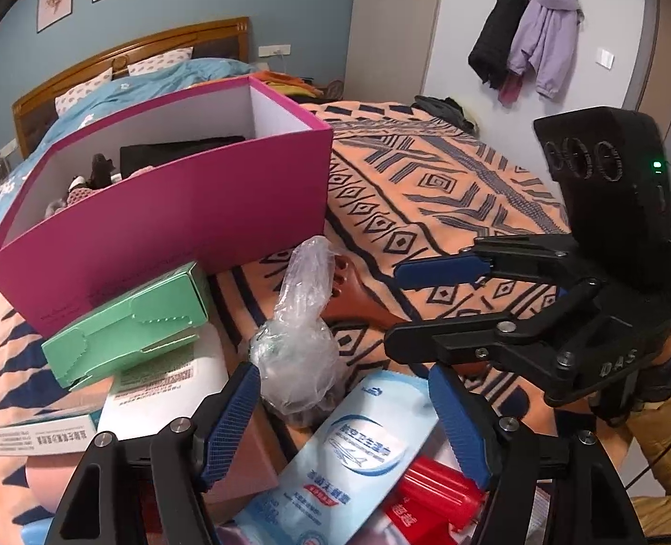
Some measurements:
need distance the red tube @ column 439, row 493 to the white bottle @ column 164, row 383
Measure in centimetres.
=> Approximately 13.9 cm.
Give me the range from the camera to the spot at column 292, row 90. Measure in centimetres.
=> Approximately 85.0 cm.
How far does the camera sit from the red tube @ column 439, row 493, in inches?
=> Approximately 4.1 in.
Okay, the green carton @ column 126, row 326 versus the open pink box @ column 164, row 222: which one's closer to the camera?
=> The green carton.
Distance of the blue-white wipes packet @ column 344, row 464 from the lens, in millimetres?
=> Approximately 127 mm.
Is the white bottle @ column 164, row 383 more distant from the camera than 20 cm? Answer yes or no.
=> No.
